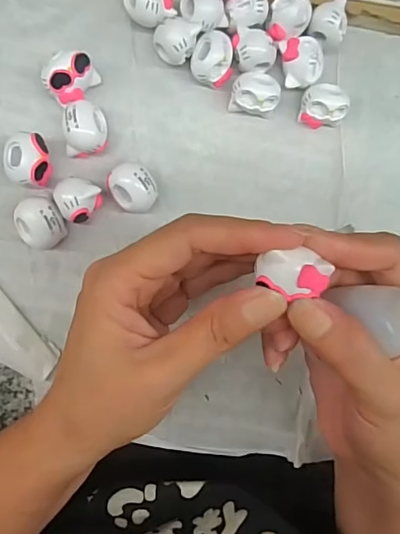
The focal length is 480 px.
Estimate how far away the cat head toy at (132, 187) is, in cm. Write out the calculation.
Edges: (107, 187), (157, 188)
Actual span ≈ 2.6 cm
Span in pixels = √((157 - 107)² + (188 - 187)²) = 50 px
Depth = focal length × actual span / span in pixels = 480 × 2.6 / 50 = 25.0 cm
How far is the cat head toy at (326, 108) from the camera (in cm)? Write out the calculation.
Edges: (300, 106), (349, 105)
Actual span ≈ 2.7 cm
Span in pixels = √((349 - 300)² + (106 - 105)²) = 49 px
Depth = focal length × actual span / span in pixels = 480 × 2.7 / 49 = 26.4 cm
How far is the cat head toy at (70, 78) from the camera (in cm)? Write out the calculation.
Edges: (50, 93), (91, 59)
Actual span ≈ 2.6 cm
Span in pixels = √((91 - 50)² + (93 - 59)²) = 53 px
Depth = focal length × actual span / span in pixels = 480 × 2.6 / 53 = 23.5 cm
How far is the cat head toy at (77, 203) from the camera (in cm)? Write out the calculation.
Edges: (52, 198), (102, 198)
Actual span ≈ 2.4 cm
Span in pixels = 102 - 52 = 50 px
Depth = focal length × actual span / span in pixels = 480 × 2.4 / 50 = 23.0 cm
